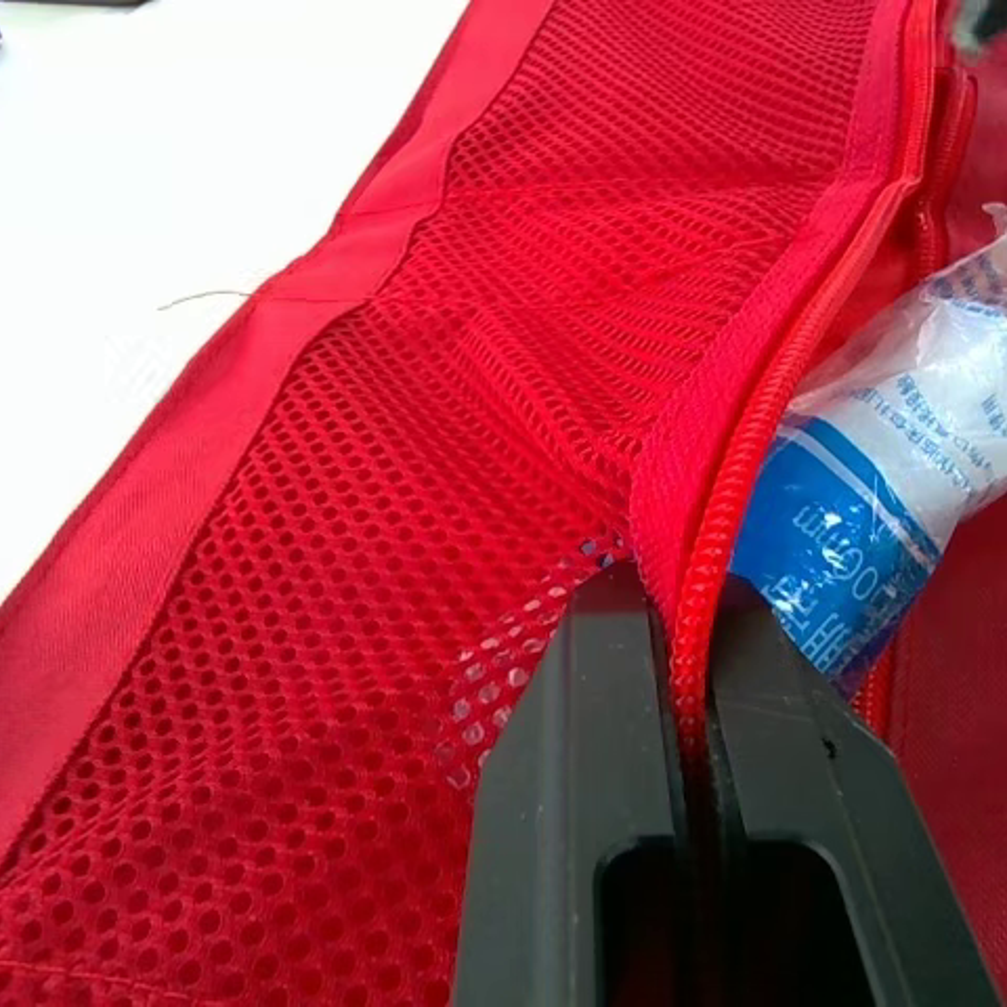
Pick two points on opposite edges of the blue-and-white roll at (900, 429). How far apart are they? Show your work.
Physical span ≈ 3.2 cm
Edge pixels: (826, 363), (985, 503)
Span in the image = √((985 - 826)² + (503 - 363)²) = 212 px
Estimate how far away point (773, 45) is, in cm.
16.8
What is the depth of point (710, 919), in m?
0.06
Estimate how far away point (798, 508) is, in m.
0.11
